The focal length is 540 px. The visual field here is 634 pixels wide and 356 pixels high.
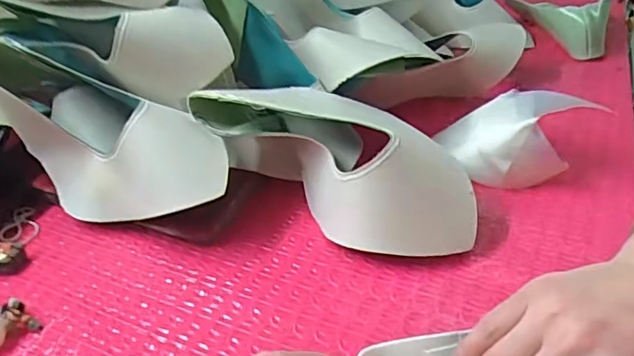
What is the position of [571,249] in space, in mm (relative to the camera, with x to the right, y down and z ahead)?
(194, 54, 415)

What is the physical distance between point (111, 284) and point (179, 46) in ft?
0.670

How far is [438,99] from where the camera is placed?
63.8 cm

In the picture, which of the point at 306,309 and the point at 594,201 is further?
the point at 594,201

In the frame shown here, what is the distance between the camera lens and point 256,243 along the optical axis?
441 mm

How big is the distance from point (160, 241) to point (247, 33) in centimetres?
22.4

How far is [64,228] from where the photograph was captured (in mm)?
468

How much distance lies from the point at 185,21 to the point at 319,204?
195 mm

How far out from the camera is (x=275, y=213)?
1.530 ft

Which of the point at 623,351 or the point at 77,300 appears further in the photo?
the point at 77,300

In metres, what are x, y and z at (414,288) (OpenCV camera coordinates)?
(0.069, 0.078, 0.386)

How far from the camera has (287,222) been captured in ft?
1.521

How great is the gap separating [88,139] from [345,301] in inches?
11.20

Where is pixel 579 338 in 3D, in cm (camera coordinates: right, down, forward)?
(10.5, 6.4, 21.7)

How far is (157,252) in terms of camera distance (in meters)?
0.435

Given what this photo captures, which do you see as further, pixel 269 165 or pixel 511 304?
pixel 269 165

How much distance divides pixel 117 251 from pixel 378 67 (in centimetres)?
27.0

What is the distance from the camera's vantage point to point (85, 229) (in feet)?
1.513

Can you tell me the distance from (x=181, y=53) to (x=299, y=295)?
0.231 m

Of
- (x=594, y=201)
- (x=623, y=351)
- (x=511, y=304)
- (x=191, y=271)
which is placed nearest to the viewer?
(x=623, y=351)

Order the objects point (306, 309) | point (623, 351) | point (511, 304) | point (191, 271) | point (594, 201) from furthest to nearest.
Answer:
point (594, 201), point (191, 271), point (306, 309), point (511, 304), point (623, 351)

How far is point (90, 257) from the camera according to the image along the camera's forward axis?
17.08 inches

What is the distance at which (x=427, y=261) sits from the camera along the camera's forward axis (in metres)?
0.399
